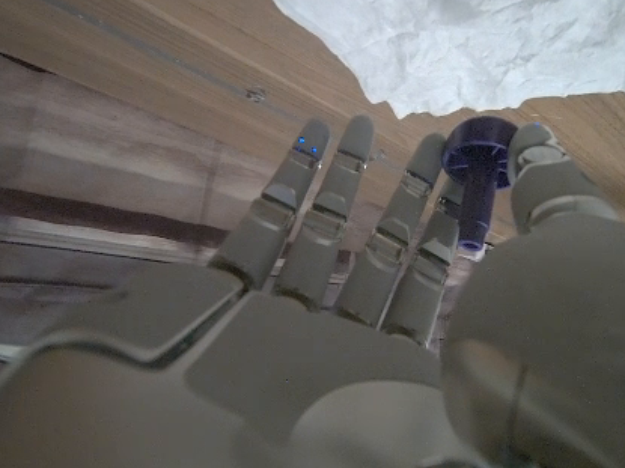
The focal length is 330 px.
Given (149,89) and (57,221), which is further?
(57,221)

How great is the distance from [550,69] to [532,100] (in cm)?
4.3

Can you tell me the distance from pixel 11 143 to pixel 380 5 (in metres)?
0.57

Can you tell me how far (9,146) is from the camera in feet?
1.79

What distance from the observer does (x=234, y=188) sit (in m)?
0.66

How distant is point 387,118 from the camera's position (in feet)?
1.12

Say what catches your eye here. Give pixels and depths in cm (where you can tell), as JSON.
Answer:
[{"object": "nut", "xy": [478, 184]}, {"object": "tissue", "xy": [482, 21], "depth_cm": 18.1}]

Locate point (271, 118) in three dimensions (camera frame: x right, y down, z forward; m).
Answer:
(-0.049, -0.140, 0.451)

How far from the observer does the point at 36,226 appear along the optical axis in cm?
55.5

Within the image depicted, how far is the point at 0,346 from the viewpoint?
0.55 metres

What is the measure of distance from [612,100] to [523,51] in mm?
80

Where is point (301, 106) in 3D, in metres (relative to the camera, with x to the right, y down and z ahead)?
(-0.009, -0.133, 0.383)

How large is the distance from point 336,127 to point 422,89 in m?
0.16

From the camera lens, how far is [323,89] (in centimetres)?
32.9

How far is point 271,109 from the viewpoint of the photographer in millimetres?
421

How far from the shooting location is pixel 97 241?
22.95 inches

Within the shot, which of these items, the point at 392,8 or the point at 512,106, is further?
the point at 512,106

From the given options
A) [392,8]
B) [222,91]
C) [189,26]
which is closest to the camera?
[392,8]
